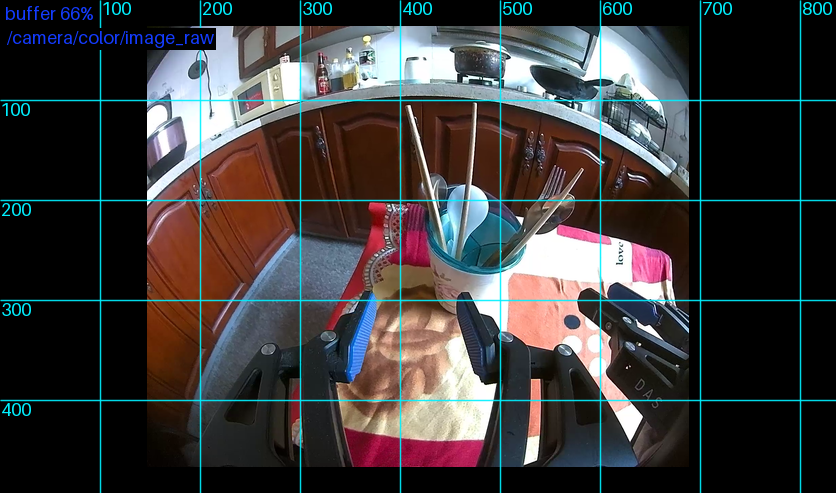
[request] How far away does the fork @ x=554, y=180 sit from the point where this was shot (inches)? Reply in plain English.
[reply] The depth of the fork @ x=554, y=180 is 7.4 in.
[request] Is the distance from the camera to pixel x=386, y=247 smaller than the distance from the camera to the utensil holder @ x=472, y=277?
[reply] No.
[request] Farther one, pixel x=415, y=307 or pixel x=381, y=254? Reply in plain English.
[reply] Of pixel x=415, y=307 and pixel x=381, y=254, the one with the larger depth is pixel x=381, y=254.
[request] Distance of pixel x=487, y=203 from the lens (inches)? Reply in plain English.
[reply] The distance between the camera and pixel x=487, y=203 comes out to 9.1 in.
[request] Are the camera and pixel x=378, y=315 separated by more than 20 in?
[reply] No.
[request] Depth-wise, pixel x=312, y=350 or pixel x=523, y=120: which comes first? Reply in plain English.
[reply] Of pixel x=312, y=350 and pixel x=523, y=120, nearest the camera position is pixel x=312, y=350.
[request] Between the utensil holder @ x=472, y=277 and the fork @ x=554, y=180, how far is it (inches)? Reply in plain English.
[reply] The segment joining the fork @ x=554, y=180 and the utensil holder @ x=472, y=277 has a length of 5.7 in.
